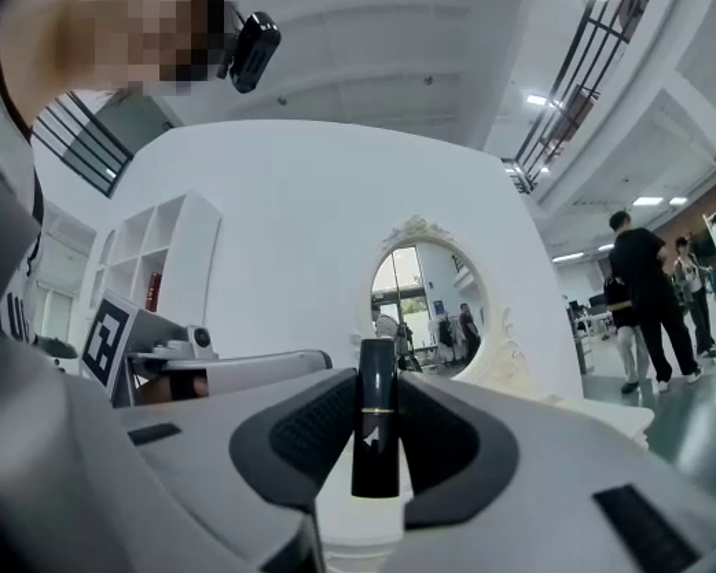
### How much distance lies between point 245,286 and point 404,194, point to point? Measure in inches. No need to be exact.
33

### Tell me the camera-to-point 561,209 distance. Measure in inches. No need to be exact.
77

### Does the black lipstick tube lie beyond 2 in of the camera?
Yes.

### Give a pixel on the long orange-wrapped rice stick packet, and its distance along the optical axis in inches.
Not in view.

